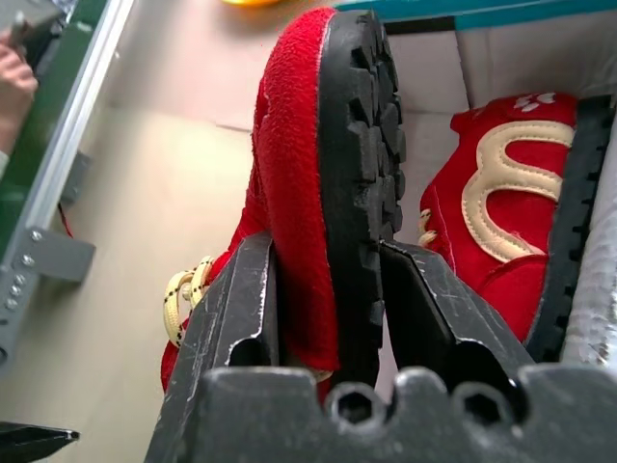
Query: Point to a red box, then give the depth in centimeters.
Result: I'd need a view that shows the red box, and this one doesn't.
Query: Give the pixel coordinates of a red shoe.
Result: (328, 174)
